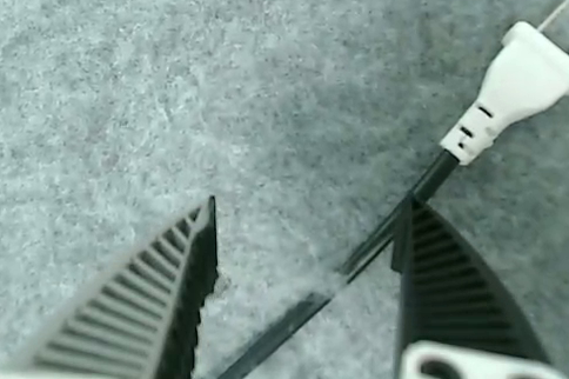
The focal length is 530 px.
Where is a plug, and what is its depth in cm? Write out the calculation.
Location: (531, 74)
Opposite edges: (502, 50), (542, 111)
Span in pixels = √((542 − 502)² + (111 − 50)²) = 73 px
True span ≈ 1.9 cm
Distance = focal length × true span ÷ span in pixels = 530 × 1.9 ÷ 73 = 13.8 cm
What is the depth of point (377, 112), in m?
0.16
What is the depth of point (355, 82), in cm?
15.9
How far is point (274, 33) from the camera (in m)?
0.16
